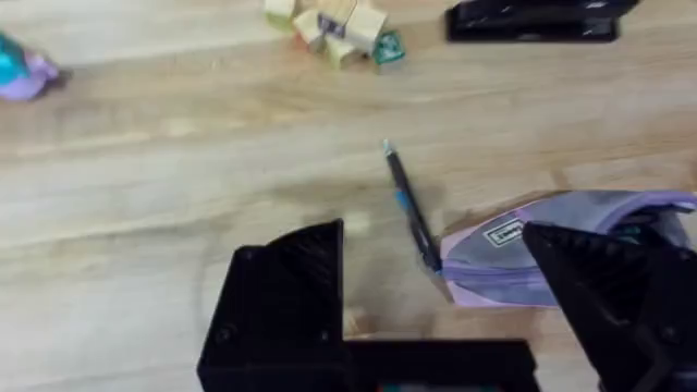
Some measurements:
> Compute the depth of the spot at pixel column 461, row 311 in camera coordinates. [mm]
In camera coordinates, the spot at pixel column 461, row 311 has a depth of 398 mm.
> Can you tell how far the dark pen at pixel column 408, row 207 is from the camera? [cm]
The dark pen at pixel column 408, row 207 has a depth from the camera of 40.1 cm.
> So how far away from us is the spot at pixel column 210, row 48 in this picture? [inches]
Relative to the camera, the spot at pixel column 210, row 48 sits at a depth of 16.7 in.
